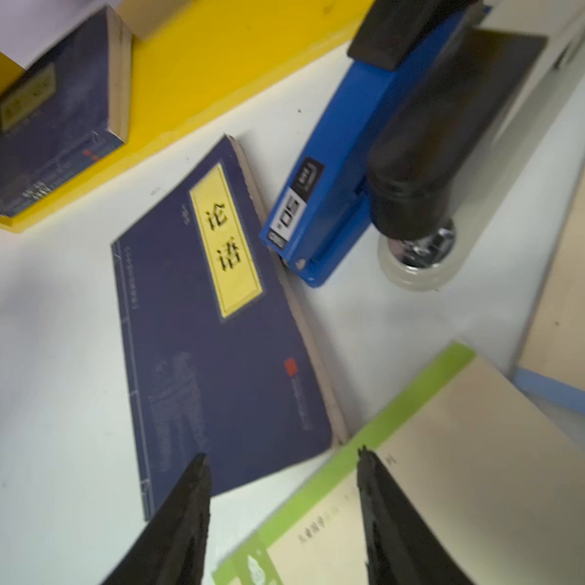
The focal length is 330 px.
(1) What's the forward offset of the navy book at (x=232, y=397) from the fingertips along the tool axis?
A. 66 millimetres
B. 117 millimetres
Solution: A
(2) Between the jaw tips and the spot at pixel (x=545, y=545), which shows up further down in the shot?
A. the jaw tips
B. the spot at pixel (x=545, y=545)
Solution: B
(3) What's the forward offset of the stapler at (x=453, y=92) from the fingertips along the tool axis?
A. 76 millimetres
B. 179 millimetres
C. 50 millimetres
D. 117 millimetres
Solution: C
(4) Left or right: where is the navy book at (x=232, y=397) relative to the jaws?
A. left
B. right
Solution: A
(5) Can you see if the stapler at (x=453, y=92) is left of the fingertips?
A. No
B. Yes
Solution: A
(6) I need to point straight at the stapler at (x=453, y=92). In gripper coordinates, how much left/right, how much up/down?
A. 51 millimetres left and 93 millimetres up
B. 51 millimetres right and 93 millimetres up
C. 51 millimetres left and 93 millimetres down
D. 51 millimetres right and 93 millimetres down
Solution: B
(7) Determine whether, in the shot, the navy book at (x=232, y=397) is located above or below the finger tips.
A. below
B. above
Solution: B
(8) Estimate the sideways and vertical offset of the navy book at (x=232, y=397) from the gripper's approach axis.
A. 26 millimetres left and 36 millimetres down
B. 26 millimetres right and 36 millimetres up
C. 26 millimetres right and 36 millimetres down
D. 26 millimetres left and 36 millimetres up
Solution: A
